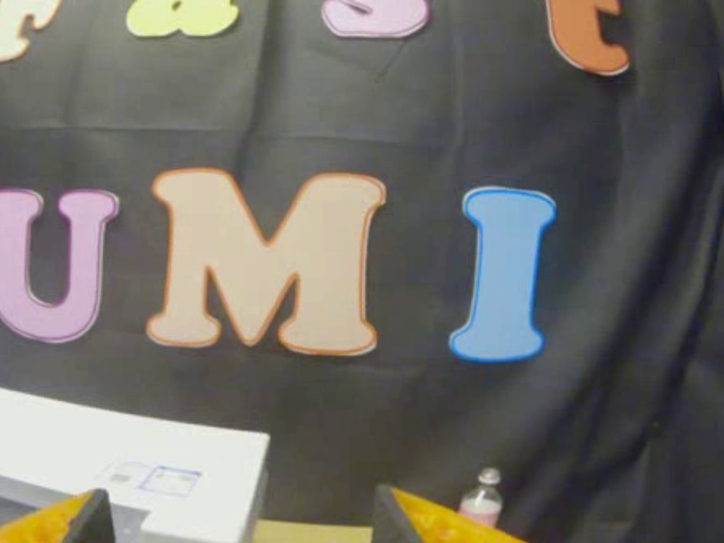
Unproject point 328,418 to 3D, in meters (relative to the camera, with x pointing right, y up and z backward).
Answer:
(-0.046, -0.262, -0.800)

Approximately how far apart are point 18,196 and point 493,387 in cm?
89.8

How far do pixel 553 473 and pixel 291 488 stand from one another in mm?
459

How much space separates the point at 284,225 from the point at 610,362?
1.989ft

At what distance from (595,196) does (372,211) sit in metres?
0.385

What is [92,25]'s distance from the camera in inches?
31.81

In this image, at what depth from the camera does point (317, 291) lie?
31.33 inches

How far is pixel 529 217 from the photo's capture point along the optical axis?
2.669ft

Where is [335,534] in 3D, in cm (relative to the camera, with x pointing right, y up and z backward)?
(-2.2, -47.9, -75.4)

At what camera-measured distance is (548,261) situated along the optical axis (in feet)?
2.679

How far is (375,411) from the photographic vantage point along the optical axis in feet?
2.639

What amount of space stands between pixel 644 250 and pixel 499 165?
301 millimetres

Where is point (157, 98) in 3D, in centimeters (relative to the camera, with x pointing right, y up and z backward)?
(-33.4, 33.7, -79.7)

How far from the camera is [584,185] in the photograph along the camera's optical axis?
81.9 cm

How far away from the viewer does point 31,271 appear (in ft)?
2.543

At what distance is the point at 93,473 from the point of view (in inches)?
15.77

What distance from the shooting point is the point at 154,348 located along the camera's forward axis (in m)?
0.786

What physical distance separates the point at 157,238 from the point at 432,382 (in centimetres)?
50.9
